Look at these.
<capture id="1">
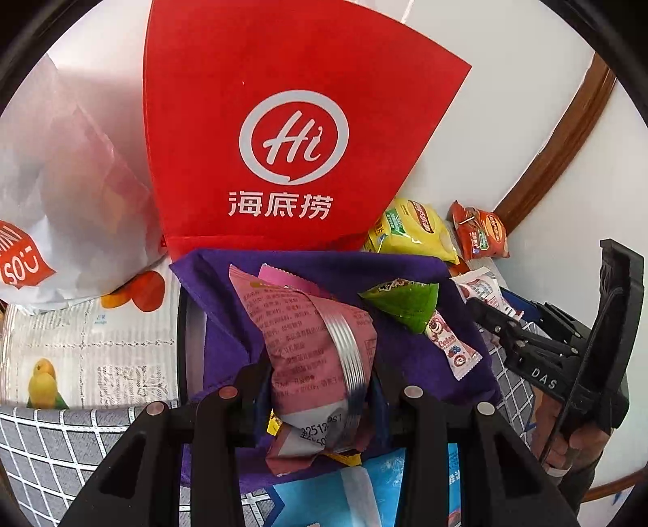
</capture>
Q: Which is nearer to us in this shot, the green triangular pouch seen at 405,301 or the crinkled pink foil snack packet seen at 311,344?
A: crinkled pink foil snack packet
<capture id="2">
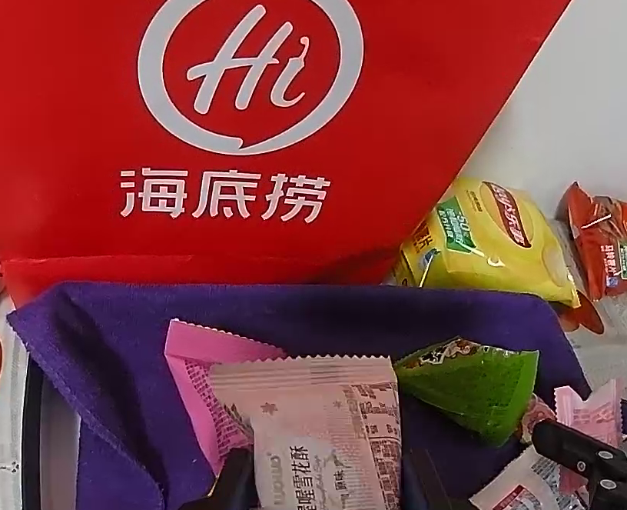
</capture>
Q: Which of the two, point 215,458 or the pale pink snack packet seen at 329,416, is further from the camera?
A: point 215,458
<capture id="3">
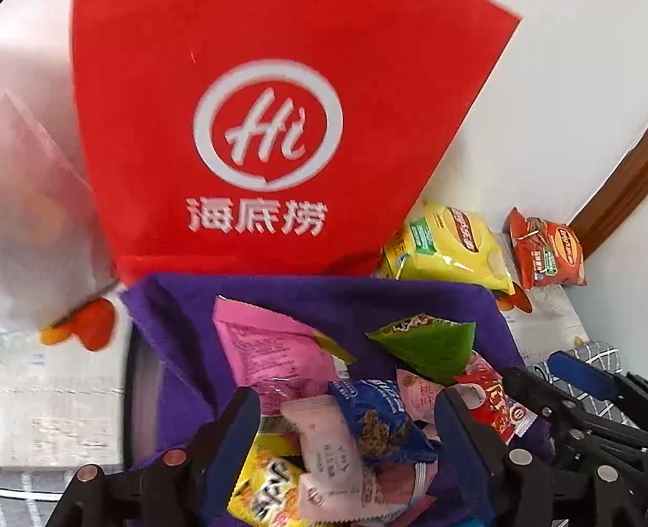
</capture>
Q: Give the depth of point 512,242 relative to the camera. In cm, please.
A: 42.7
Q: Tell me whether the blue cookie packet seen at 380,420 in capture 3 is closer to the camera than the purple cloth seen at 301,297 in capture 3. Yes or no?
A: yes
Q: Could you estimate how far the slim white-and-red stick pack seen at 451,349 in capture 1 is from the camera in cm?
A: 25.4
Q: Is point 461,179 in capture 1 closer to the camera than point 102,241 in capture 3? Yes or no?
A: no
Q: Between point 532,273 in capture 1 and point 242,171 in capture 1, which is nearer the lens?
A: point 242,171 in capture 1
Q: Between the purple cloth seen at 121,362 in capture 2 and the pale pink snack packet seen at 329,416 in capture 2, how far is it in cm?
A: 14.6
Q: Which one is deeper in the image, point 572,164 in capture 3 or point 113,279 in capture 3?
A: point 572,164 in capture 3
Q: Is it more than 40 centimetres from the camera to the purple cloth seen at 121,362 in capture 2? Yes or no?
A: no
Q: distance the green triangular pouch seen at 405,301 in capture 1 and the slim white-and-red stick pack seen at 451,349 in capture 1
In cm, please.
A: 8.3
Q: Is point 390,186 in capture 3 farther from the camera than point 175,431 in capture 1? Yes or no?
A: yes
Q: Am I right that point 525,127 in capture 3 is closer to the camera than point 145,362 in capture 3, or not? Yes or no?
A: no
